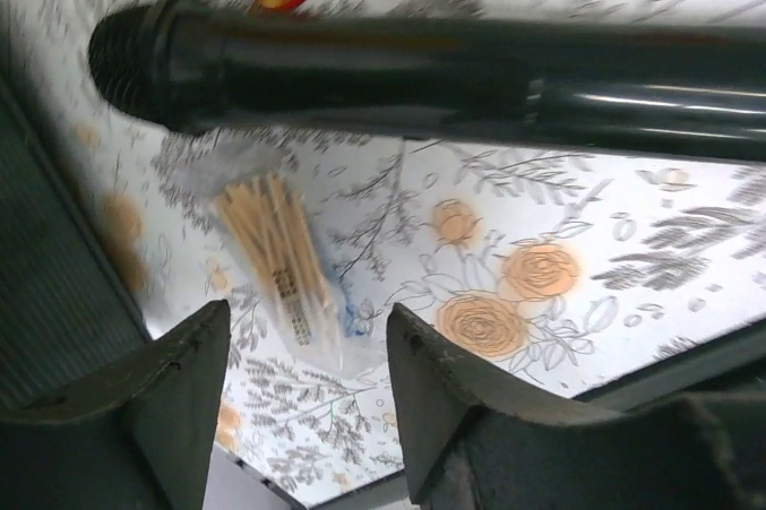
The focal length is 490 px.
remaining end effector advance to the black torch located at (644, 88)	0.026 meters.
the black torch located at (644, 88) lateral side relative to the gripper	Right.
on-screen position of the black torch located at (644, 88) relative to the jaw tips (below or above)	Above.
